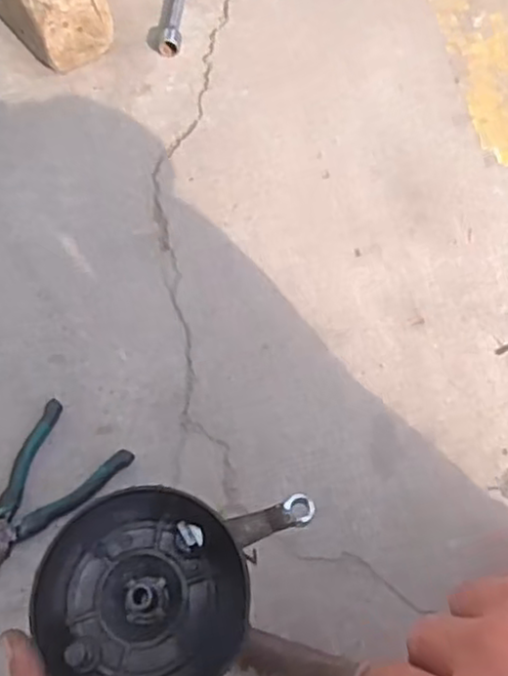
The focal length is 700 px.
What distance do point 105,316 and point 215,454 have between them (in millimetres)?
215

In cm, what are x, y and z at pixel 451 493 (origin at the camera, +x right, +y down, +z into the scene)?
(21.3, 16.7, 75.4)

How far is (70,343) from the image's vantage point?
2.716 ft

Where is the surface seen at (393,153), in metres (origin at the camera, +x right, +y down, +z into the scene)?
(0.189, -0.251, 0.935)

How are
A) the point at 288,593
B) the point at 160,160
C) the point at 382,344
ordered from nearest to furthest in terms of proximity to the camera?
1. the point at 288,593
2. the point at 382,344
3. the point at 160,160

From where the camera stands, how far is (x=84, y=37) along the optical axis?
0.979m

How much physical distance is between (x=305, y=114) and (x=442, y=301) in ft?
1.091

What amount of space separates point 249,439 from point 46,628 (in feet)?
1.262

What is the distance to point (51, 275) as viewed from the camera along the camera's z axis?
86.4cm

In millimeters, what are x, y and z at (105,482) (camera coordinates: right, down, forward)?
(-156, 152, 747)

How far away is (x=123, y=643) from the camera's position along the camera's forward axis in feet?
1.365

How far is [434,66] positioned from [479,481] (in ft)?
1.963

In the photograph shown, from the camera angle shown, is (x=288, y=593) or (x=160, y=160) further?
(x=160, y=160)

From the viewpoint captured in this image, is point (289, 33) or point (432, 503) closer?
point (432, 503)

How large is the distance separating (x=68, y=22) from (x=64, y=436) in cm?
57.2

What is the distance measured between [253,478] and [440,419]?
0.219 metres

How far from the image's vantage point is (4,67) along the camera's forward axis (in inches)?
40.13

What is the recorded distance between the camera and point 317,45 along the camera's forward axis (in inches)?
39.87

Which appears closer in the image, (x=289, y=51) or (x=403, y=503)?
(x=403, y=503)

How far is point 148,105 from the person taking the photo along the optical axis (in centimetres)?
98.1

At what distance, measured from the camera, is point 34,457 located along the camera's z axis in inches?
30.15

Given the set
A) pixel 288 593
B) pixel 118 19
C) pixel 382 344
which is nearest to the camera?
pixel 288 593

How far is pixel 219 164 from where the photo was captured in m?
0.939
